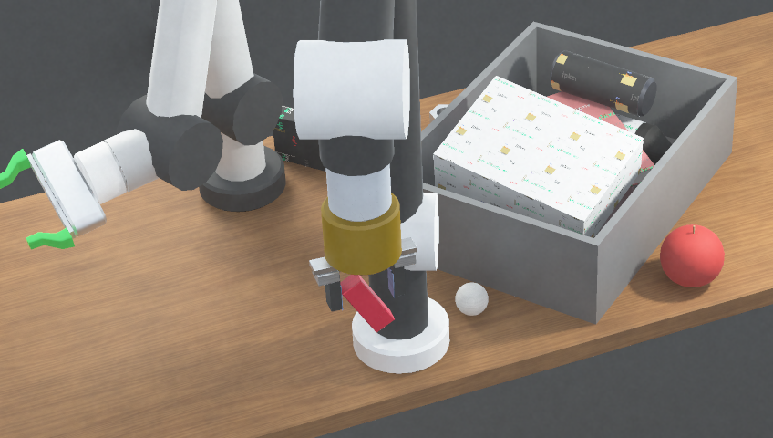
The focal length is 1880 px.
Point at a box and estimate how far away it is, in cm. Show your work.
Pixel: (539, 159)
Endpoints: (456, 127), (622, 197)
Span in pixels = √((622 - 456)² + (197 - 127)²) = 180 px
Actual span ≈ 22.3 cm
Distance from the camera = focal length × actual span / span in pixels = 1880 × 22.3 / 180 = 232.9 cm
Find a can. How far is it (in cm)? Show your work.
Pixel: (602, 83)
Endpoints: (551, 67), (654, 99)
Span in pixels = √((654 - 551)² + (99 - 67)²) = 108 px
Actual span ≈ 14.1 cm
Distance from the camera = focal length × actual span / span in pixels = 1880 × 14.1 / 108 = 245.4 cm
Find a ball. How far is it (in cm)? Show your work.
Pixel: (471, 298)
Endpoints: (460, 287), (482, 310)
Span in pixels = √((482 - 460)² + (310 - 287)²) = 32 px
Actual span ≈ 3.8 cm
Distance from the camera = focal length × actual span / span in pixels = 1880 × 3.8 / 32 = 223.2 cm
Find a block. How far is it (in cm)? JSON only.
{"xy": [366, 302], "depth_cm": 179.3}
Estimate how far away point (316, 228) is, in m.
2.429
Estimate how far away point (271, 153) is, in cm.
250.6
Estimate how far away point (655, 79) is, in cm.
250.4
